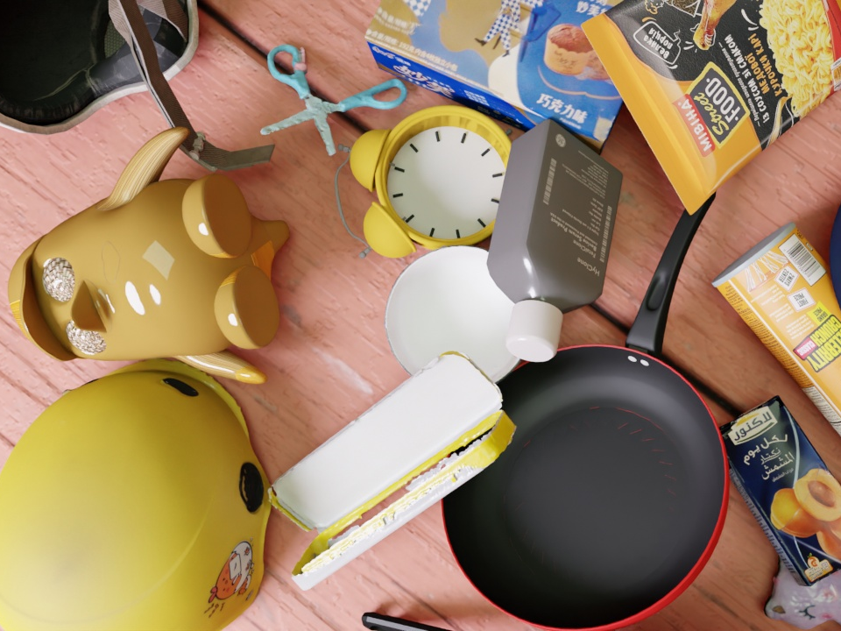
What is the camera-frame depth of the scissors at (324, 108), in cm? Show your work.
Opposite edges: (267, 55), (405, 99)
Actual size parallel to the image plane ≈ 11.8 cm
Apparent size = √((405 − 267)² + (99 − 55)²) = 145 px
Focal length ≈ 800 px
Depth = focal length × actual size / apparent size = 800 × 11.8 / 145 = 65.1 cm
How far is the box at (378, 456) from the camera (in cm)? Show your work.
Opposite edges: (293, 578), (512, 422)
Actual size parallel to the image plane ≈ 19.8 cm
Apparent size = √((512 − 293)² + (578 − 422)²) = 269 px
Depth = focal length × actual size / apparent size = 800 × 19.8 / 269 = 58.9 cm
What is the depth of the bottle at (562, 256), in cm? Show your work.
Opposite edges: (573, 134), (527, 362)
Actual size parallel to the image plane ≈ 17.1 cm
Apparent size = √((573 − 527)² + (362 − 134)²) = 233 px
Depth = focal length × actual size / apparent size = 800 × 17.1 / 233 = 58.7 cm
